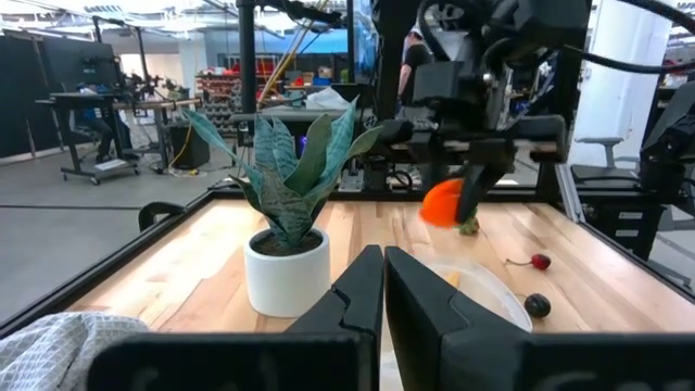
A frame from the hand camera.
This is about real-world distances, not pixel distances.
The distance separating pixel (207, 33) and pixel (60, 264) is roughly three hundred thirty-nine centimetres.
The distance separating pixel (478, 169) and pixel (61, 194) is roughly three hundred eighty-six centimetres.
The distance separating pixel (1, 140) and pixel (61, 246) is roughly two hundred twenty-three centimetres.
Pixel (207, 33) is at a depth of four hundred thirty-two centimetres.
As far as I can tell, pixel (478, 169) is thirty-three centimetres from the camera.
